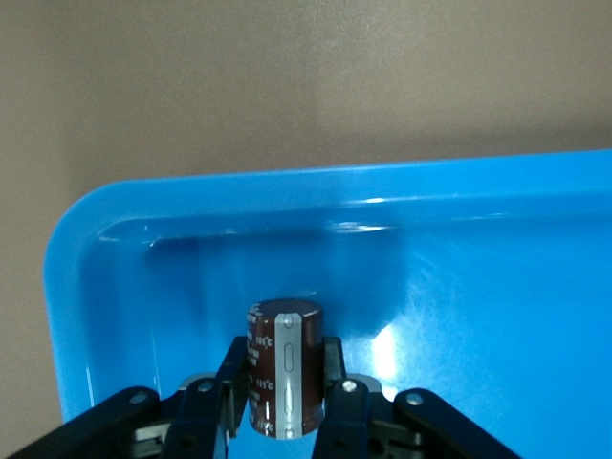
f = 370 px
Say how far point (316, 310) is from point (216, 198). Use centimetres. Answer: 5.5 cm
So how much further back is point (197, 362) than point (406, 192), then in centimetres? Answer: 4.4 cm
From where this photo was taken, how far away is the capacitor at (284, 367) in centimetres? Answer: 13.1 cm
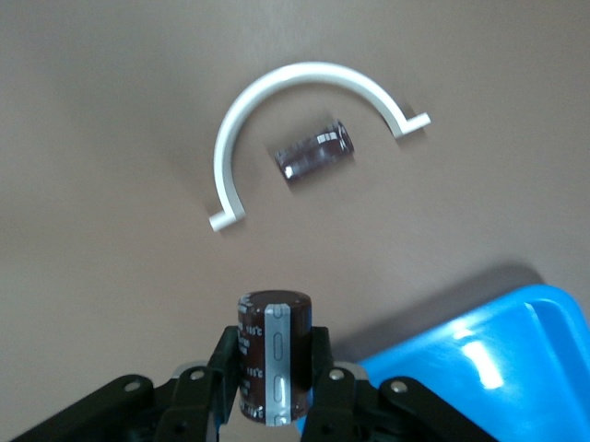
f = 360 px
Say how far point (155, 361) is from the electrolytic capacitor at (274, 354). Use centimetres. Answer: 27.3 cm
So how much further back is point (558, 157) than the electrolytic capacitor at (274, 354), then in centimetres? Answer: 17.2 cm
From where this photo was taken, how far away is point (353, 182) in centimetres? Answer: 31.7 cm
